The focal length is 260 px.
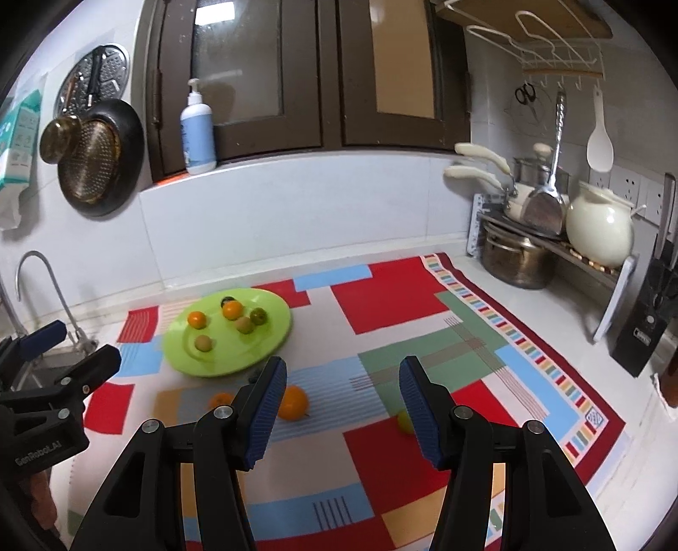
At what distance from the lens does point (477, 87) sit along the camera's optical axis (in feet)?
1.450

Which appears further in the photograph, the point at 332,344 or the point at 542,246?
the point at 542,246

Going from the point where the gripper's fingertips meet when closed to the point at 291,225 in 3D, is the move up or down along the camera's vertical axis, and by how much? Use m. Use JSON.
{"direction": "up", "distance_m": 0.161}

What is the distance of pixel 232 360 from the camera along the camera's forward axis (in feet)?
1.075

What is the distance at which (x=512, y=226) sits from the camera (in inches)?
17.62

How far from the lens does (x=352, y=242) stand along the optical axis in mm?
532

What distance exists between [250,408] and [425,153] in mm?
605

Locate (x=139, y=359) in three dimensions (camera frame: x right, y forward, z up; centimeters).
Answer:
(-34.1, 32.8, -11.3)

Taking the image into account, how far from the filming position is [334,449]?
230mm

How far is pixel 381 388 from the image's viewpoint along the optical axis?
29.6 cm

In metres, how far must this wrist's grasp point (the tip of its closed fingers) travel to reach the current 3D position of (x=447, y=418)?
0.065

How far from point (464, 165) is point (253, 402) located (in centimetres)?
61.6

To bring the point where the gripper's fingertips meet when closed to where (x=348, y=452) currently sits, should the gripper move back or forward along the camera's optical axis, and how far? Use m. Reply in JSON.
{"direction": "forward", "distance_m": 0.097}

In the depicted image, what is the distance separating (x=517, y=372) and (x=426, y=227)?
0.382 metres

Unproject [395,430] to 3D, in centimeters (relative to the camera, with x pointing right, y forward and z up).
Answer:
(5.5, 24.6, -14.7)

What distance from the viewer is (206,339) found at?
344 mm

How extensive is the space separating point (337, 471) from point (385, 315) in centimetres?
26.5

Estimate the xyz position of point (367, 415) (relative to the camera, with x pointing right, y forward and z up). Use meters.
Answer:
(0.026, 0.264, -0.136)

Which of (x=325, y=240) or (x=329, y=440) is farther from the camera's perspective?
(x=325, y=240)

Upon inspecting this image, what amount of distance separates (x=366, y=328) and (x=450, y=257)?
33.9 cm

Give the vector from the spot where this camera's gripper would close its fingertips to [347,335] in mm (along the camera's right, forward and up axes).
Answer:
(6, 256, -29)

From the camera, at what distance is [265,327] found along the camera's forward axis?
15.49 inches

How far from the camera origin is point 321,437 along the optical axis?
0.792 feet

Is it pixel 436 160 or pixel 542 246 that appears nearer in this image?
pixel 542 246

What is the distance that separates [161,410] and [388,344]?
1.081 feet

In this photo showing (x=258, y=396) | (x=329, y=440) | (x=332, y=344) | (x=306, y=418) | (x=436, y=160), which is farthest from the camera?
(x=436, y=160)

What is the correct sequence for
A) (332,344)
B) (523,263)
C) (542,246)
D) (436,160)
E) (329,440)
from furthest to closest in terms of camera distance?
(436,160)
(523,263)
(542,246)
(332,344)
(329,440)
